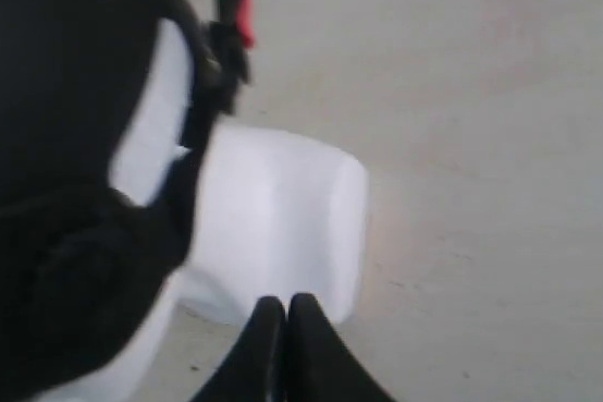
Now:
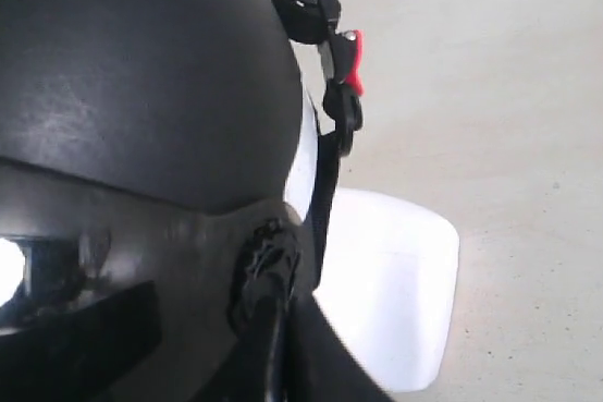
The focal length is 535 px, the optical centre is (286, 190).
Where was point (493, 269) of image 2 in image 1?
[400, 205]
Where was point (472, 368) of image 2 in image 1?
[384, 300]
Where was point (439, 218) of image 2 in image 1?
[346, 158]
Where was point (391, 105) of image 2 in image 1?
[299, 49]
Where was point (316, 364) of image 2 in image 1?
on the gripper
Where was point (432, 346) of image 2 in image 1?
[345, 282]
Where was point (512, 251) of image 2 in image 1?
[417, 186]
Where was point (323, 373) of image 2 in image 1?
on the gripper
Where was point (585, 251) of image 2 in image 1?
[481, 180]
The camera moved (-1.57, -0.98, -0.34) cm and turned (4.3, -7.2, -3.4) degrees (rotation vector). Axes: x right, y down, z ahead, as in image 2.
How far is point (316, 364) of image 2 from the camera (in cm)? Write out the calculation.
Same point in image 1: it moves with the camera, so can't triangulate
Estimated depth ≈ 8.6 cm
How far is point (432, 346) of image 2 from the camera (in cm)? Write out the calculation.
Same point in image 1: (345, 282)
Lens distortion: small
Corrected for the turn = (345, 282) rotated by (-4.3, 7.2, 3.4) degrees = (409, 332)
Parallax in x = 409 − 432 = -23 px
Pixels from centre = 409 − 286 = 123 px
Depth = (focal length × move right − pixels from centre × move ahead) / parallax = (535 × (-1.57) − 123 × (-0.34)) / (-23) = (-839.95 − (-41.82)) / (-23) = -798.13 / (-23) = 34.7 cm
